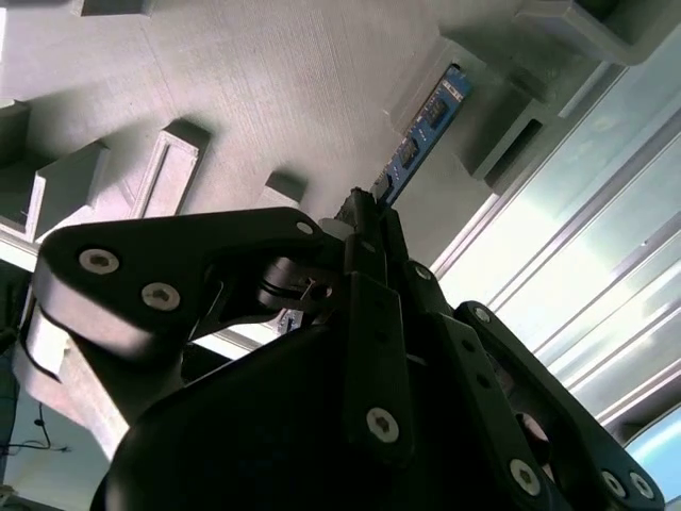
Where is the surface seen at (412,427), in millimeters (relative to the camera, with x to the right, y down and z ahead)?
(12, 29, 70)

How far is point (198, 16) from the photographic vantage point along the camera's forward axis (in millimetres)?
158

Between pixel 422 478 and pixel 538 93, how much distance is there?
0.508ft

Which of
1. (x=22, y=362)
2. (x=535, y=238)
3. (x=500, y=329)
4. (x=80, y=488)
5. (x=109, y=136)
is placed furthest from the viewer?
(x=80, y=488)

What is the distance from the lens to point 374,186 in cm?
16.4

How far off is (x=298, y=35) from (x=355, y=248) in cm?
9.3

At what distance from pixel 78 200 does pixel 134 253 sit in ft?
0.46

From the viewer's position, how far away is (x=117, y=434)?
0.07 m

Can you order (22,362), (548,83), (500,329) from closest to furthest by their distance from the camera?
1. (22,362)
2. (500,329)
3. (548,83)

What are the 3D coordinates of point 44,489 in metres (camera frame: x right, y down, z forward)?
(-1.187, 0.953, 1.678)

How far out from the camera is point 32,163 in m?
0.19

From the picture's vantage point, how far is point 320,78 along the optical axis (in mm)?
168

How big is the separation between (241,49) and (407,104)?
69mm

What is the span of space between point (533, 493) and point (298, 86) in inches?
6.11

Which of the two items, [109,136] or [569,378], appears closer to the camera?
[109,136]

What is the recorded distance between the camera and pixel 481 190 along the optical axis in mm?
188

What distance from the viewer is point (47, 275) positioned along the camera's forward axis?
69mm

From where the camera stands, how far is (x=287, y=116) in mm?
176

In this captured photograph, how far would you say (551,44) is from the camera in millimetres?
156

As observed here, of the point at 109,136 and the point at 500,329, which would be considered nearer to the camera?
the point at 500,329

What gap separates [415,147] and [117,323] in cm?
11.1

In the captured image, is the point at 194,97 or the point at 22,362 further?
the point at 194,97

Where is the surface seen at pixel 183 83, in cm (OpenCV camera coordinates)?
(-6.4, -6.9, 17.1)
